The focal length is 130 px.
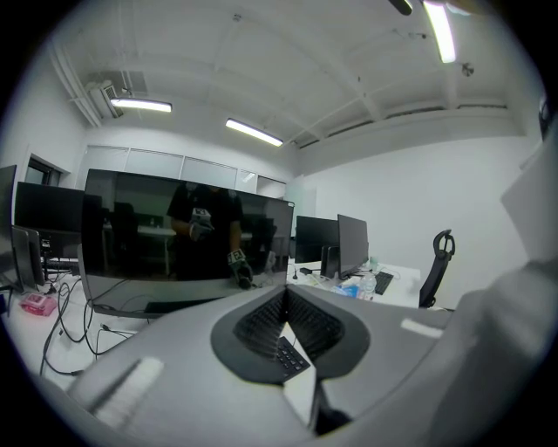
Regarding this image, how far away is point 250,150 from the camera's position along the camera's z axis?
286.3 cm

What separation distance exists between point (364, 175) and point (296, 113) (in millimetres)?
1925

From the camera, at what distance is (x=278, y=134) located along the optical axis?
3.153m

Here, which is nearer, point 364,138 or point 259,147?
point 364,138

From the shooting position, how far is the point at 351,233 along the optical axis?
818mm

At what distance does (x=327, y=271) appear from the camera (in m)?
0.840

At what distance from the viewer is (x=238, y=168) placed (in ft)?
8.915

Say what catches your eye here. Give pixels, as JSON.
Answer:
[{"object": "wide dark monitor", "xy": [132, 254]}, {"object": "office chair", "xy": [435, 271]}, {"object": "white desk", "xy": [39, 340]}]

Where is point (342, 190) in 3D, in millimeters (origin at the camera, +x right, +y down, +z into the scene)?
(1237, -636, 2481)

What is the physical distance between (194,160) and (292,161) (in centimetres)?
253.9

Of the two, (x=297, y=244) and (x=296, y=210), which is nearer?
(x=297, y=244)

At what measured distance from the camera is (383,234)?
1827 mm

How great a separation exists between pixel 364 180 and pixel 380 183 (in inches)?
12.64

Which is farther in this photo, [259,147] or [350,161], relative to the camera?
[259,147]

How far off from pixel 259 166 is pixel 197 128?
63.85 inches

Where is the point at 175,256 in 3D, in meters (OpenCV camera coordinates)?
(-0.256, 0.083, 0.263)

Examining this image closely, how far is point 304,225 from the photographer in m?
0.990

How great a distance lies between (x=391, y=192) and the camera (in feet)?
5.693
